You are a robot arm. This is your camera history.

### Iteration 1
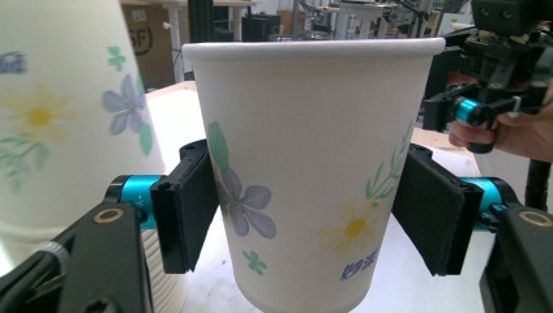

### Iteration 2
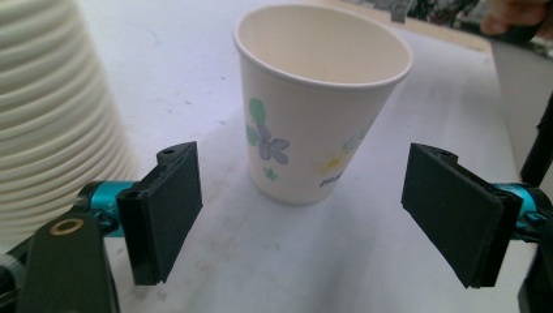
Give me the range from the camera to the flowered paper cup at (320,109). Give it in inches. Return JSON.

{"estimate_in": 3.9}

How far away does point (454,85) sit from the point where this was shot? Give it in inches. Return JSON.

{"estimate_in": 10.5}

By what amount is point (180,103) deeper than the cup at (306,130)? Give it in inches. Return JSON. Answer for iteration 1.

{"estimate_in": 16.9}

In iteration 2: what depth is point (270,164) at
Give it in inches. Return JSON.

{"estimate_in": 5.1}

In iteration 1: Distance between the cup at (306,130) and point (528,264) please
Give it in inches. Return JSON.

{"estimate_in": 1.9}

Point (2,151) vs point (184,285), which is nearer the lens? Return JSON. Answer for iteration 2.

{"estimate": "point (2,151)"}

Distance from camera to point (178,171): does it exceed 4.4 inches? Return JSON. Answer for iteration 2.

{"estimate": false}

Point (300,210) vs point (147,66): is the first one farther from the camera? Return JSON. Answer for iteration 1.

{"estimate": false}

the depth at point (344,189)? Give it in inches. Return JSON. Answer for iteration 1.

{"estimate_in": 2.7}

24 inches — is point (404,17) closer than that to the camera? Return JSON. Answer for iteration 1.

{"estimate": false}

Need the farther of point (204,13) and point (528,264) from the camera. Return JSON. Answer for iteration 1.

{"estimate": "point (204,13)"}

